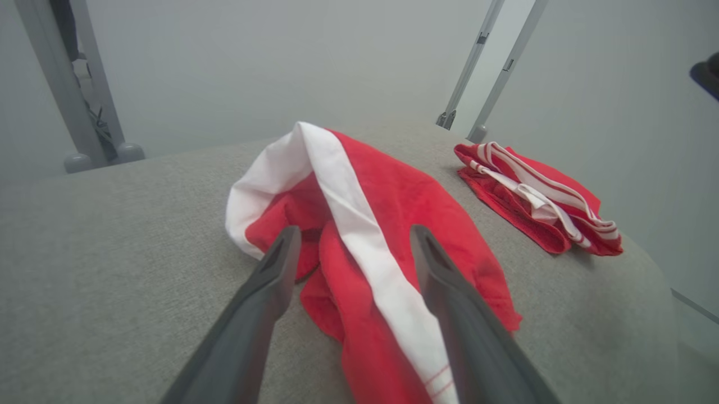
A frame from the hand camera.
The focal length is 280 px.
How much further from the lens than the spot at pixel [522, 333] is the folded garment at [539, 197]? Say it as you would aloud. ninety-one millimetres
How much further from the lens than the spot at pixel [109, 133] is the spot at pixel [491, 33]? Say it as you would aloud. four hundred sixty-four millimetres
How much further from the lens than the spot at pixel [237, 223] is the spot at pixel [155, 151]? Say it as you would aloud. three hundred fifty-eight millimetres
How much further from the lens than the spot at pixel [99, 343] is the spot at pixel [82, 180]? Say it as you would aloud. ninety-six millimetres
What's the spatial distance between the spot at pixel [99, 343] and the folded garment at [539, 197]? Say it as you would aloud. three hundred seventy-one millimetres
